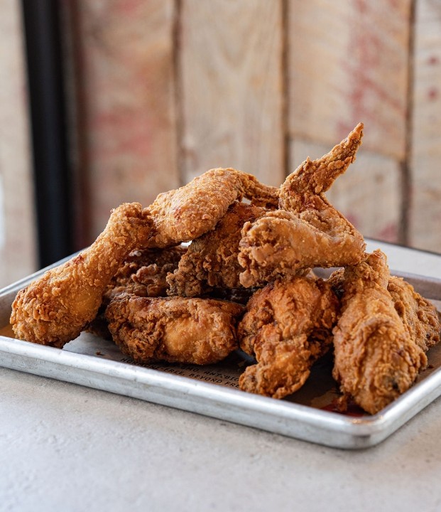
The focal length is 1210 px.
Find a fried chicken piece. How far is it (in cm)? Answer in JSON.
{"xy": [372, 340], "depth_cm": 86.3}
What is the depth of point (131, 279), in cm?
99.5
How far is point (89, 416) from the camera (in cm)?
88.1
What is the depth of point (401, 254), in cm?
117.5
